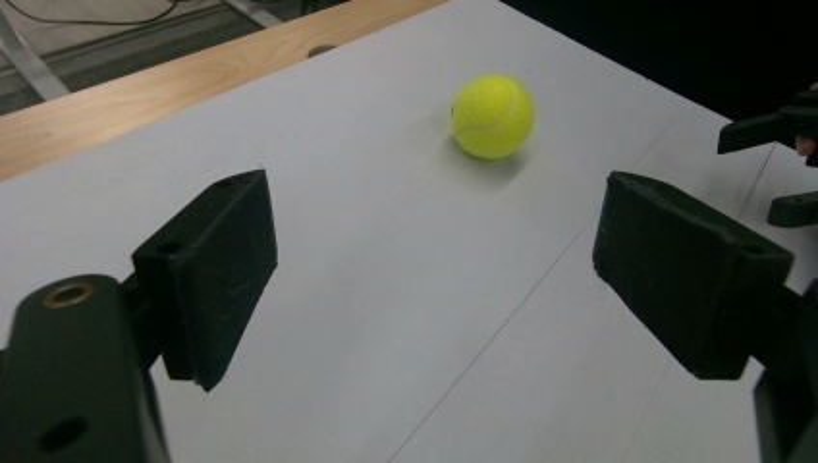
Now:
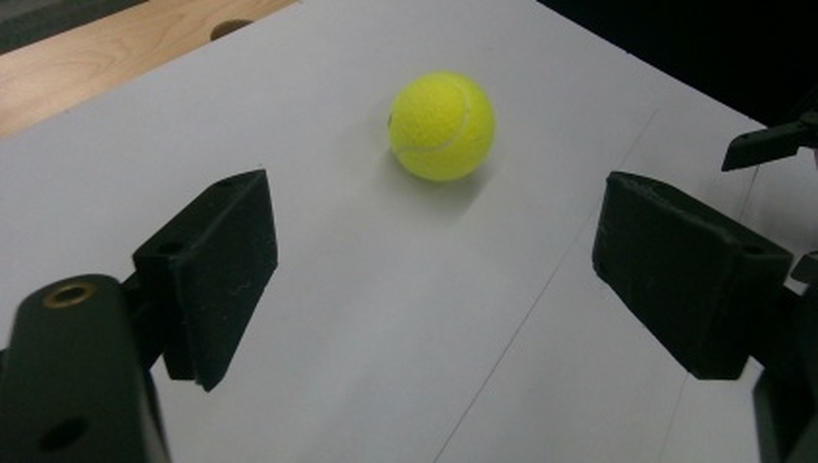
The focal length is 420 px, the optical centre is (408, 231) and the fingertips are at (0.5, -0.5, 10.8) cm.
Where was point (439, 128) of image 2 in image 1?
[492, 111]
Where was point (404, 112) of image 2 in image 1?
[465, 101]
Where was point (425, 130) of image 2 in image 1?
[481, 113]
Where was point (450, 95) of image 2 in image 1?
[501, 88]
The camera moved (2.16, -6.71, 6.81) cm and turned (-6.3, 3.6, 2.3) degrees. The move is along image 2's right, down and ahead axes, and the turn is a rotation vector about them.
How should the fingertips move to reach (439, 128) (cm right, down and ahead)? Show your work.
Same point in image 1: (492, 111)
Lens distortion: small
Without the rotation = (492, 111) rotated by (6.3, -3.6, -2.3) degrees = (462, 58)
Shift in y = 58 − 128 = -70 px
Pixels from centre = 58 − 231 = -173 px
Depth = (focal length × move down − pixels from centre × move ahead) ÷ shift = (420 × (-6.71) − (-173) × 6.81) ÷ (-70) = (-2818.2 − (-1178.13)) ÷ (-70) = -1640.07 ÷ (-70) = 23.4 cm
Right of the camera = (x − centre x) × depth ÷ focal length = (439 − 408) × 23.4 ÷ 420 = 1.7 cm
Down from the camera = (y − centre y) × depth ÷ focal length = (128 − 231) × 23.4 ÷ 420 = -5.7 cm
From the fingertips = (right, down, depth) − fingertips = (1.7, -5.7, 23.4) − (0.5, -0.5, 10.8) = (1.2, -5.2, 12.6) cm
Between the fingers? no
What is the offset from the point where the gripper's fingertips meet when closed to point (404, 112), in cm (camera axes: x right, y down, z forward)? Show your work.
Same point in image 1: (465, 101)
Lens distortion: small
Without the rotation = (465, 101) rotated by (6.3, -3.6, -2.3) degrees = (434, 48)
Shift in y = 48 − 112 = -64 px
Pixels from centre = 48 − 231 = -183 px
Depth = (focal length × move down − pixels from centre × move ahead) ÷ shift = (420 × (-6.71) − (-183) × 6.81) ÷ (-64) = (-2818.2 − (-1246.23)) ÷ (-64) = -1571.97 ÷ (-64) = 24.6 cm
Right of the camera = (x − centre x) × depth ÷ focal length = (404 − 408) × 24.6 ÷ 420 = -0.2 cm
Down from the camera = (y − centre y) × depth ÷ focal length = (112 − 231) × 24.6 ÷ 420 = -7.0 cm
From the fingertips = (right, down, depth) − fingertips = (-0.2, -7.0, 24.6) − (0.5, -0.5, 10.8) = (-0.7, -6.5, 13.8) cm
Between the fingers? no
